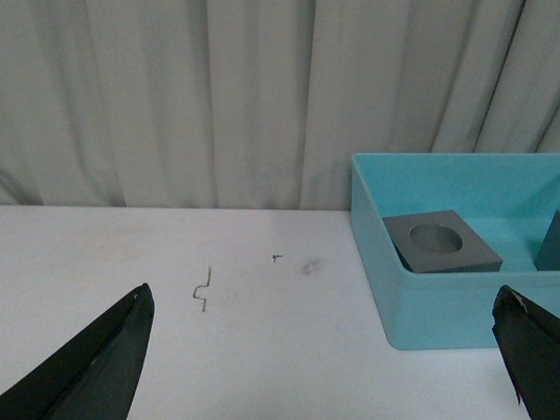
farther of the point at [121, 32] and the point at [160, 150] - The point at [160, 150].
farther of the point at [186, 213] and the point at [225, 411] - The point at [186, 213].
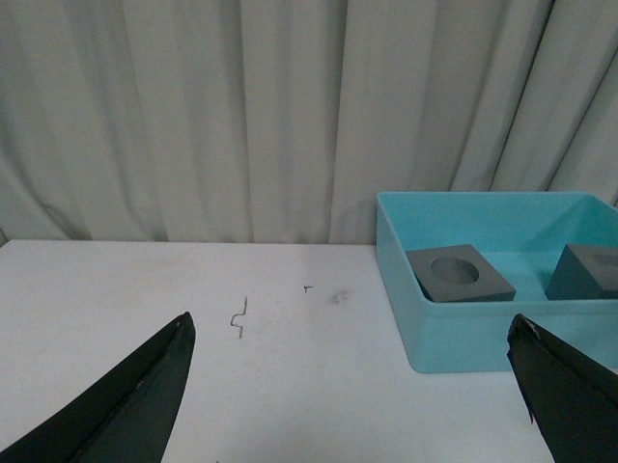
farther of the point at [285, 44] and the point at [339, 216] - The point at [339, 216].
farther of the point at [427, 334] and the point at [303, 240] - The point at [303, 240].
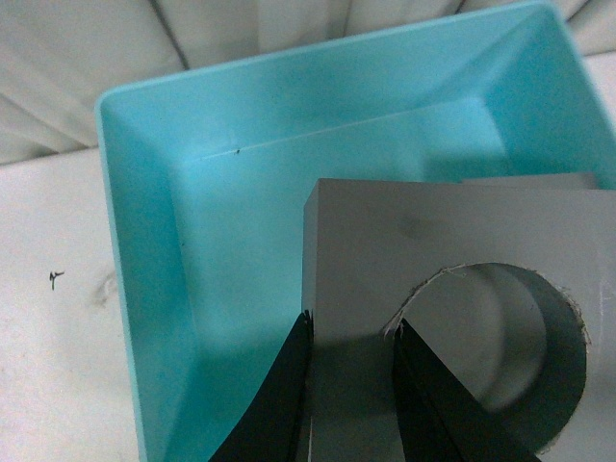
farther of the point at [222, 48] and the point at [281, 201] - The point at [281, 201].
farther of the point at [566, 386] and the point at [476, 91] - The point at [476, 91].
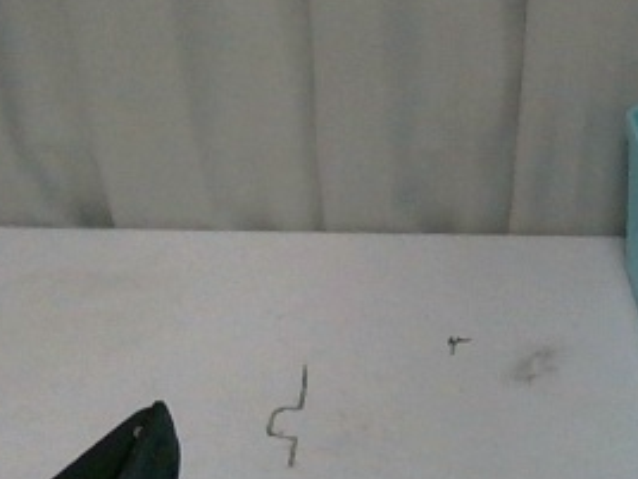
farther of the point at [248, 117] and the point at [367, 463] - The point at [248, 117].
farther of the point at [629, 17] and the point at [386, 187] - The point at [386, 187].
